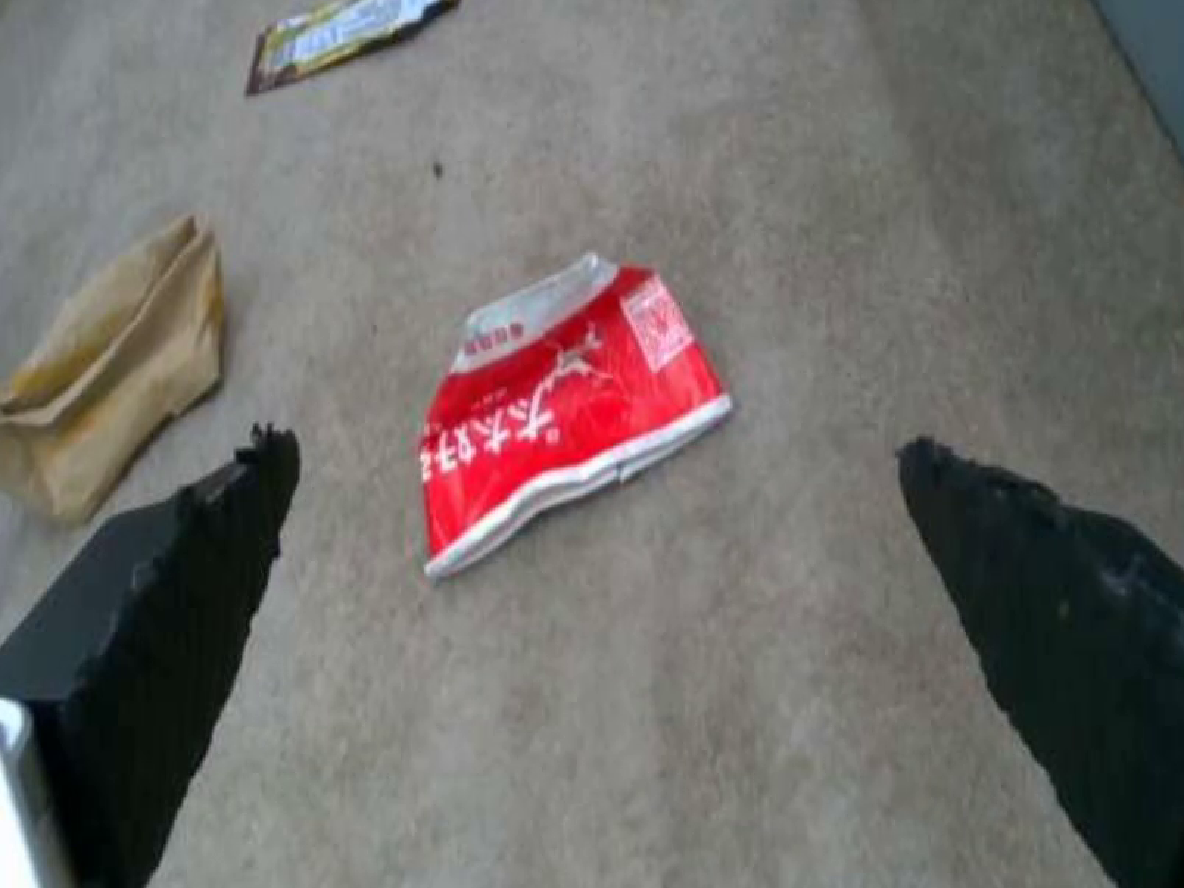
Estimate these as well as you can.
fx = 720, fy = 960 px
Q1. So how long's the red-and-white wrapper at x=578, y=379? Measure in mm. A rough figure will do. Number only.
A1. 153

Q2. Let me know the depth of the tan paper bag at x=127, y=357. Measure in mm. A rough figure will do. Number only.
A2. 475

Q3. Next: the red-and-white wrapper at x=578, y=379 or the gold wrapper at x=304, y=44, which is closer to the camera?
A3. red-and-white wrapper

